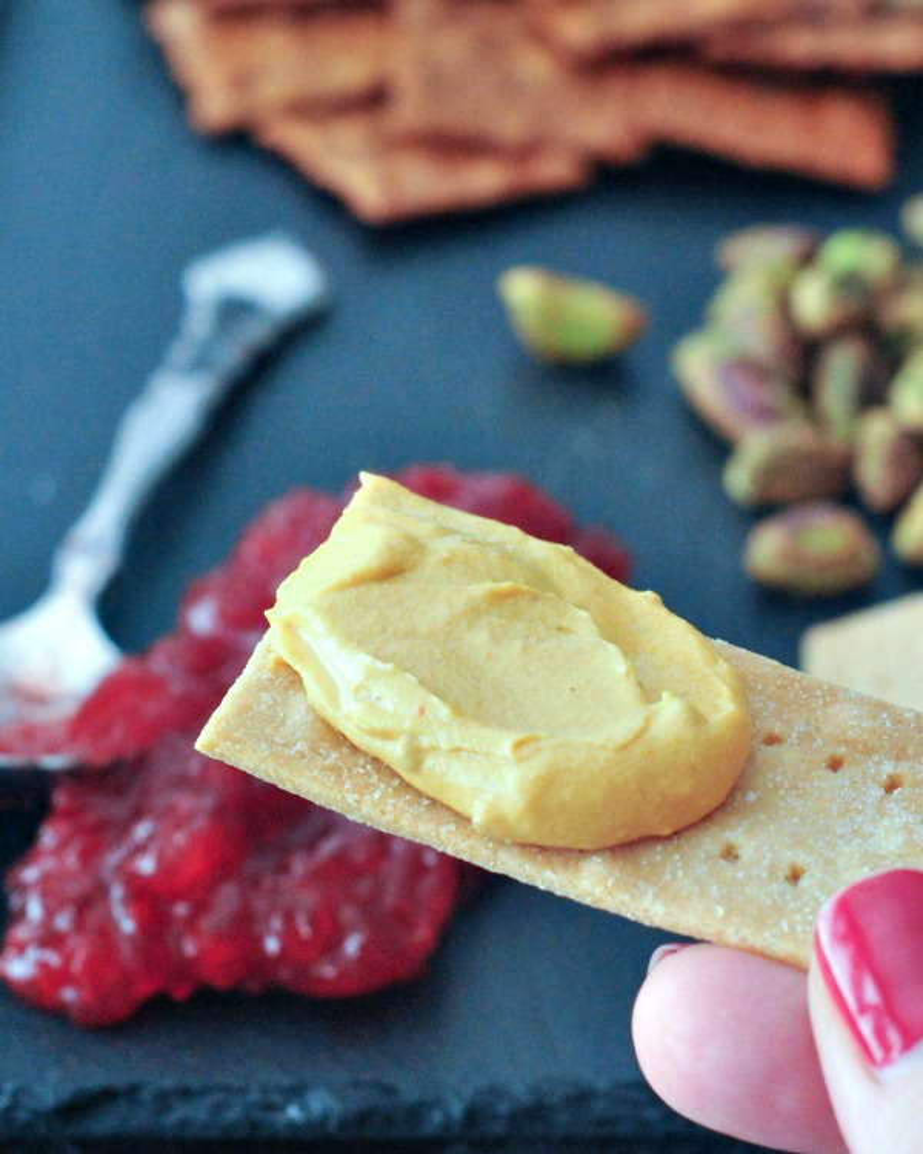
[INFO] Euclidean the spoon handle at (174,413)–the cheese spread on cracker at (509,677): 109mm
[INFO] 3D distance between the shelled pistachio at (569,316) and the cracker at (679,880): 128mm
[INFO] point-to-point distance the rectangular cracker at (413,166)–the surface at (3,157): 62mm
